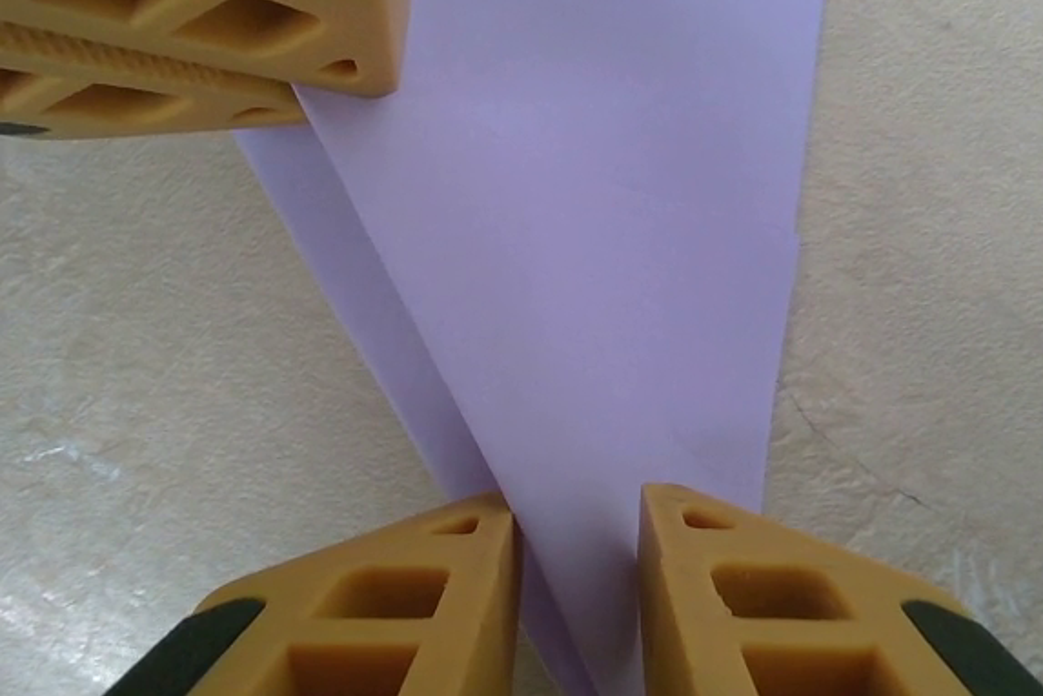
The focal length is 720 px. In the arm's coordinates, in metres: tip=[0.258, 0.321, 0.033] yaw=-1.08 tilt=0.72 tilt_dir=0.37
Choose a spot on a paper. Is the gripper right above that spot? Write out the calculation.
Paper: at (568, 197)
Going straight down, the gripper lands at: (574, 511)
Gap right in the picture ~ -0.001 m
Gap up in the picture ~ 0.048 m
Picture right, in the arm's axes = (cos(yaw), sin(yaw)) = (cos(-1.08), sin(-1.08)) = (0.471, -0.882)
Picture up, in the arm's axes = (-sin(yaw), cos(yaw)) = (0.882, 0.471)
Move = gap right * picture right + gap up * picture up = -0.001 * (0.471, -0.882) + 0.048 * (0.882, 0.471) = (0.042, 0.023) m
Goal = tip + move = (0.258, 0.321) + (0.042, 0.023) = (0.300, 0.344) m
Length of the move = sqrt(0.042**2 + 0.023**2) = 0.048 m
Lined up (within 0.02 m)? 0.048 >= 0.02, so no
